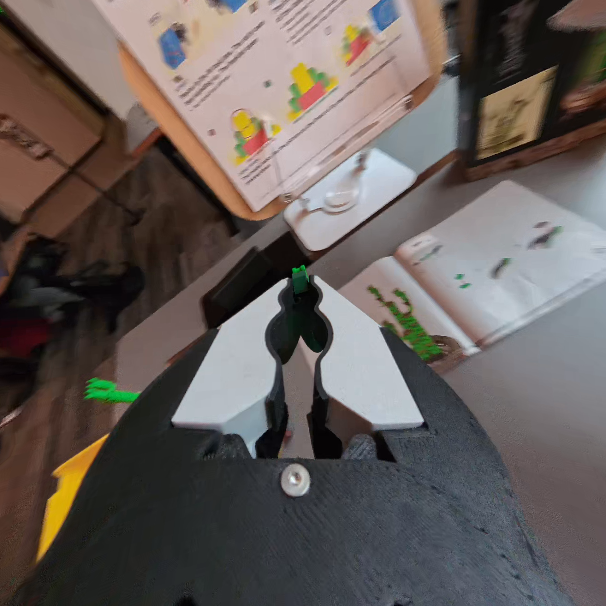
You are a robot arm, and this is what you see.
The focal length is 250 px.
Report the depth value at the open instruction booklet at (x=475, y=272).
roughly 33.1 centimeters
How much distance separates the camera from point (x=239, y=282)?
roughly 47.2 centimeters
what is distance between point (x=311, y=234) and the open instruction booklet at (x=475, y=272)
roughly 28.2 centimeters
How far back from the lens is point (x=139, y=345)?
roughly 59.5 centimeters
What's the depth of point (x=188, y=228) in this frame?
roughly 221.3 centimeters
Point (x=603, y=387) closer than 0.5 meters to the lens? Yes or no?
yes
